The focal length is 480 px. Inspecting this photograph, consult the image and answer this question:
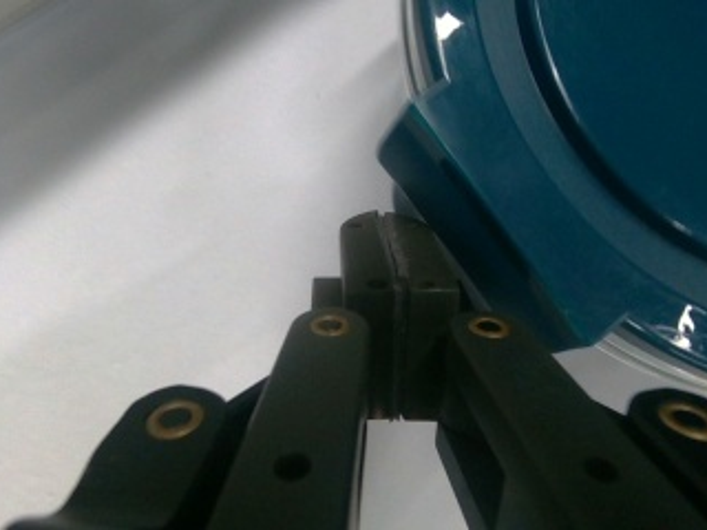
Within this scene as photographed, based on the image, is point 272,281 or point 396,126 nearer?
point 396,126

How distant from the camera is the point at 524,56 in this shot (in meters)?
0.085

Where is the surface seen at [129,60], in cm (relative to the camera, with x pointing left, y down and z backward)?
(6.7, -6.1, -14.2)

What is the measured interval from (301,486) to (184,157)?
0.114 metres

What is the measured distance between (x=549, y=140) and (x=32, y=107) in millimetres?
138

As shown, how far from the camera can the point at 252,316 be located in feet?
0.440

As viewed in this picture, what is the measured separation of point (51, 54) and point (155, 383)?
10.1 centimetres

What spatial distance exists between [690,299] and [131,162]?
13.8cm

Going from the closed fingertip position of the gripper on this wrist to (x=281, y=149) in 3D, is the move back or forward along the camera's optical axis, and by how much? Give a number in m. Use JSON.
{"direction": "forward", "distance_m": 0.033}

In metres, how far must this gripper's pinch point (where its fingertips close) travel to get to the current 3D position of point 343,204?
0.040

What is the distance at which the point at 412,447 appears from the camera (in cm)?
13.3

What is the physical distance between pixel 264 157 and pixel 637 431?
0.117 m

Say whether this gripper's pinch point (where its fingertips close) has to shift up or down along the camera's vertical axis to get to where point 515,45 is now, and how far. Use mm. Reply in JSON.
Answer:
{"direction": "up", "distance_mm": 41}

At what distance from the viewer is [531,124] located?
83 millimetres

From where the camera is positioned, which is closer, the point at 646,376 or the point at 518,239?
the point at 518,239

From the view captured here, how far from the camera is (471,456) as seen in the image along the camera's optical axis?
0.073 meters

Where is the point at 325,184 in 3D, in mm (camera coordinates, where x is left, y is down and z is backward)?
(8, -24, -145)

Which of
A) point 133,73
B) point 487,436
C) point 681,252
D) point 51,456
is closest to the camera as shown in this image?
point 487,436

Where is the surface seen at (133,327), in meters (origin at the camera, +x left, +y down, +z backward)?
(0.059, 0.017, -0.129)

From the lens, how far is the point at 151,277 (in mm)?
132

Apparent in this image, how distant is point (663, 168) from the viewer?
85mm

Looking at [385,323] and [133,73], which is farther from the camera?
[133,73]

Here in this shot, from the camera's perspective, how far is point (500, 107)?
3.26 inches

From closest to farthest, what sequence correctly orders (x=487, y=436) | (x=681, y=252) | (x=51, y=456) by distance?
(x=487, y=436) → (x=681, y=252) → (x=51, y=456)

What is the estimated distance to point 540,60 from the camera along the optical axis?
0.085 m

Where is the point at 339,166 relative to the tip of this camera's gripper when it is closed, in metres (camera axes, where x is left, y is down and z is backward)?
(0.013, -0.032, -0.035)
